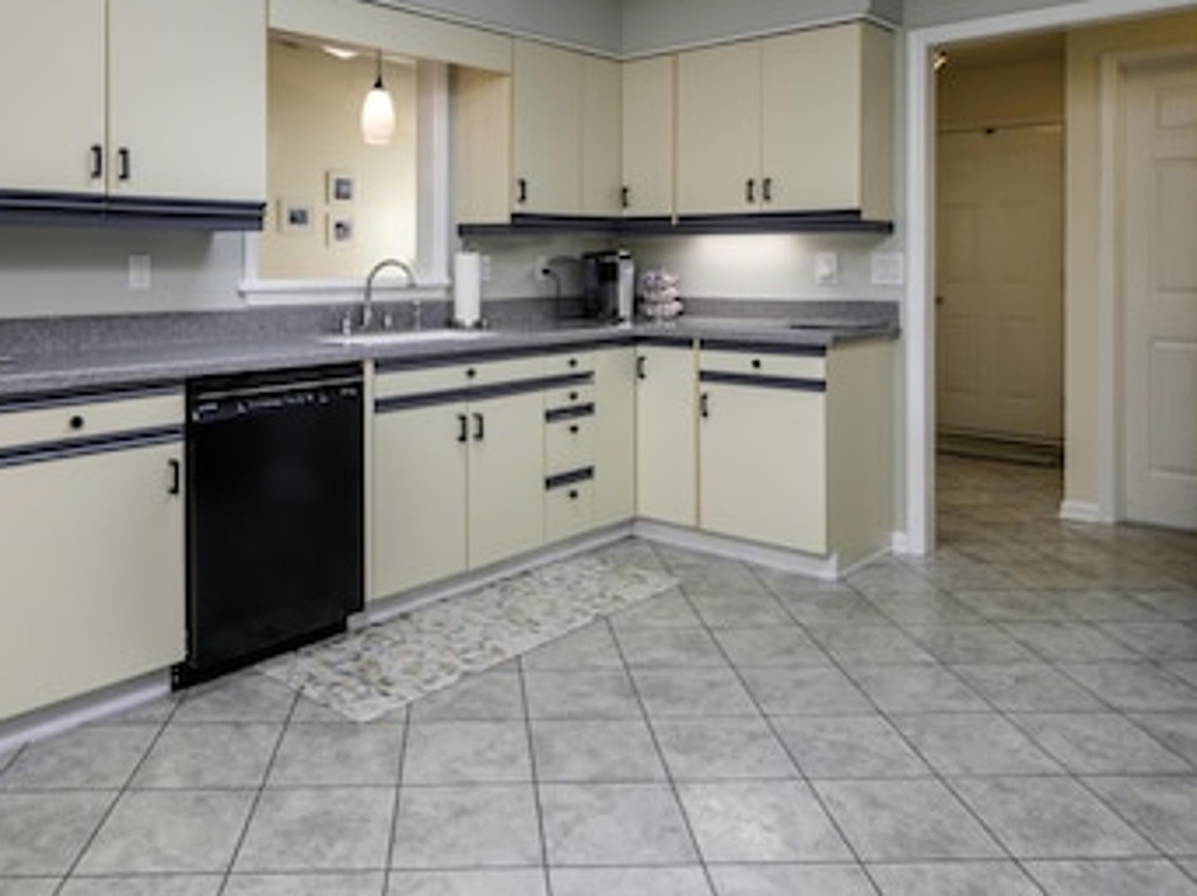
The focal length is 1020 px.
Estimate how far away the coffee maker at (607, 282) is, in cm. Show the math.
Endpoints: (610, 249), (610, 323)
Actual span ≈ 34.6 cm
Span in pixels = 323 - 249 = 74 px
Depth = focal length · actual span / span in pixels = 1020 · 34.6 / 74 = 476.9 cm
